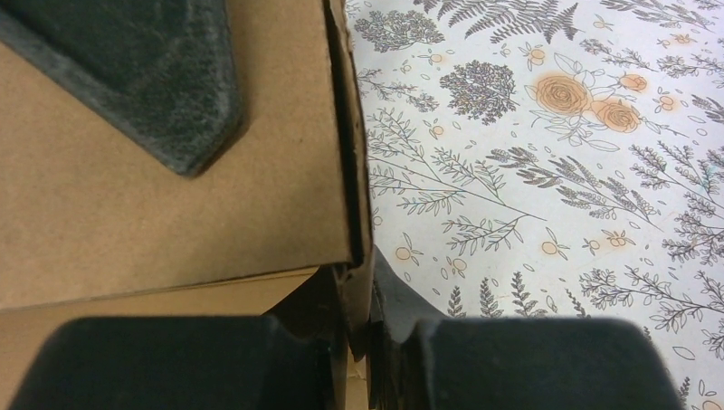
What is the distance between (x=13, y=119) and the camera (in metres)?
0.061

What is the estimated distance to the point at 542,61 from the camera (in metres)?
0.307

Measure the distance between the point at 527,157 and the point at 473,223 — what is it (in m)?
0.065

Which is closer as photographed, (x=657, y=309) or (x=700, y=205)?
(x=657, y=309)

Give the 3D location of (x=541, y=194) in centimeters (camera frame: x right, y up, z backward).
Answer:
(11.6, 0.7, -25.3)

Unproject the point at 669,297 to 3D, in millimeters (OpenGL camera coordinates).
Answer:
(174, -52, -220)

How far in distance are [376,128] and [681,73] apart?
0.240 meters

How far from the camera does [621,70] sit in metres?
0.302

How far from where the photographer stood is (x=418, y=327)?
3.4 cm

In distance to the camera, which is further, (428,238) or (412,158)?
(412,158)

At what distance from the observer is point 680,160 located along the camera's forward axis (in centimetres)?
26.2

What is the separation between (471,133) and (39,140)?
255mm

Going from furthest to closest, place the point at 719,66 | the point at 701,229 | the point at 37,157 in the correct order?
the point at 719,66
the point at 701,229
the point at 37,157

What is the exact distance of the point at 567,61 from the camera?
30.7 cm

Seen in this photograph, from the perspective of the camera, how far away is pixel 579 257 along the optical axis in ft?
0.763

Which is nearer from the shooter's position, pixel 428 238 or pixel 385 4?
pixel 428 238

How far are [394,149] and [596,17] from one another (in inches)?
8.76

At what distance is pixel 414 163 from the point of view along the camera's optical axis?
267mm

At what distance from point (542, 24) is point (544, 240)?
19.9 cm

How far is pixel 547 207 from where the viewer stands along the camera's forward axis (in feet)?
0.815

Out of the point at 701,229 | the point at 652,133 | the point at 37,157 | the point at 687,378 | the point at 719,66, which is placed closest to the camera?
the point at 37,157

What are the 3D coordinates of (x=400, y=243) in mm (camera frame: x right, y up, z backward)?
(23, -24, -239)

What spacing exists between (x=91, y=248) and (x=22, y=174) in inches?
0.67
